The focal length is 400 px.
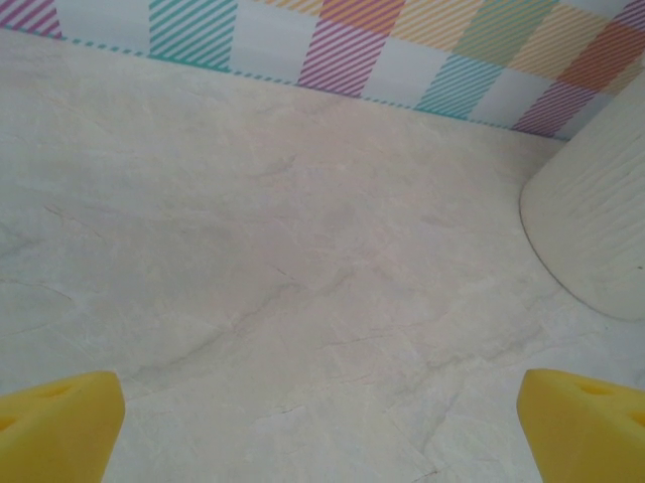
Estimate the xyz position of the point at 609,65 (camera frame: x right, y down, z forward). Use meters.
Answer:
(0.400, -0.242, 0.536)

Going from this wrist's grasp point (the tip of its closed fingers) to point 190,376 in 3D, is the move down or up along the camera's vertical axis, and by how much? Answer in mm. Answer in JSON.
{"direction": "down", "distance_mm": 61}

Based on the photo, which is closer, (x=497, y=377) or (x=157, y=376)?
(x=157, y=376)

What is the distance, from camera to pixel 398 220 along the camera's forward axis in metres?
0.42

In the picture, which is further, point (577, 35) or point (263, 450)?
point (577, 35)

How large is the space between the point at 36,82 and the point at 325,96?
0.30 metres

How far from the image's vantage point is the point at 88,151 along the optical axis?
0.35 m

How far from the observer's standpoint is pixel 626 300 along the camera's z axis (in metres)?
0.42

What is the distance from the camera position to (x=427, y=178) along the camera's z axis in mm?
475

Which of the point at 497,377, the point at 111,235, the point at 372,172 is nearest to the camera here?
the point at 111,235

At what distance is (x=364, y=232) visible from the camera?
40.2 cm

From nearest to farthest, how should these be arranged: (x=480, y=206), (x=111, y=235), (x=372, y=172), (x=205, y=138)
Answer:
1. (x=111, y=235)
2. (x=205, y=138)
3. (x=372, y=172)
4. (x=480, y=206)

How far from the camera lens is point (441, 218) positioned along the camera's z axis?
0.45 m

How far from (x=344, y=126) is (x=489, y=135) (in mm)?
235

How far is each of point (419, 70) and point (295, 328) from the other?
14.75 inches

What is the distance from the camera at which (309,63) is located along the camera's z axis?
48.3 centimetres

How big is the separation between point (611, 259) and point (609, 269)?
0.01 metres

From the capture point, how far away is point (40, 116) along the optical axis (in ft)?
1.15

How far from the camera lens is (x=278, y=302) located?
1.095ft

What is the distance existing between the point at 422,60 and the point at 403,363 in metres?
0.37

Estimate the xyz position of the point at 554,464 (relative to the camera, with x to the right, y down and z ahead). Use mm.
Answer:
(49, 46, 81)

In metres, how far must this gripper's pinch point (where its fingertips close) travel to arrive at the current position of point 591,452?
0.05

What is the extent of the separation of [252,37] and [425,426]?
0.43m

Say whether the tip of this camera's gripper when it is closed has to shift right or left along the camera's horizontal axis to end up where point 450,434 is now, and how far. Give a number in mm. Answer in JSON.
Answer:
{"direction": "right", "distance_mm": 109}

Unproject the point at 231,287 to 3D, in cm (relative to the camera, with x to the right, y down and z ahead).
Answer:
(-7.1, 3.7, 32.7)

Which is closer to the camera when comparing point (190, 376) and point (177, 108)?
point (190, 376)

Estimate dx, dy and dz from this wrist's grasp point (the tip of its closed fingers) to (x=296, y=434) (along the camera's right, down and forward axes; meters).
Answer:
(-0.015, 0.104, 0.193)
